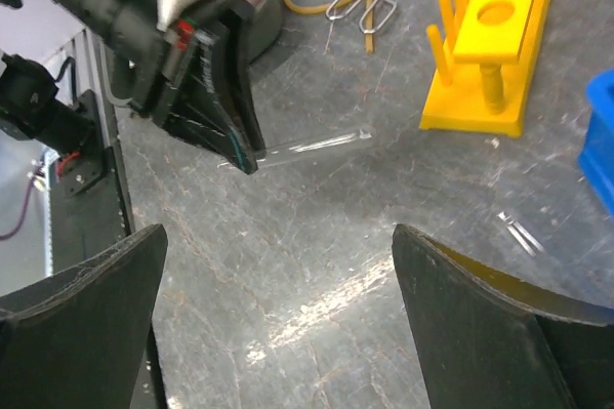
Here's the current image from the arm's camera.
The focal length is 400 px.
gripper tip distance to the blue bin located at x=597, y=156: 0.231 meters
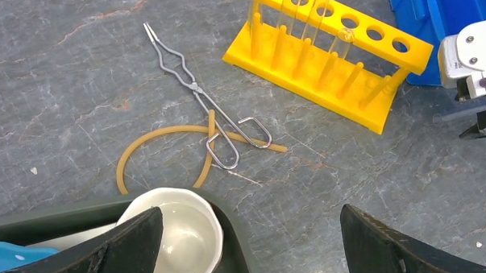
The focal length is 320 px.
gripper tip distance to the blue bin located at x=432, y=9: 0.396 meters
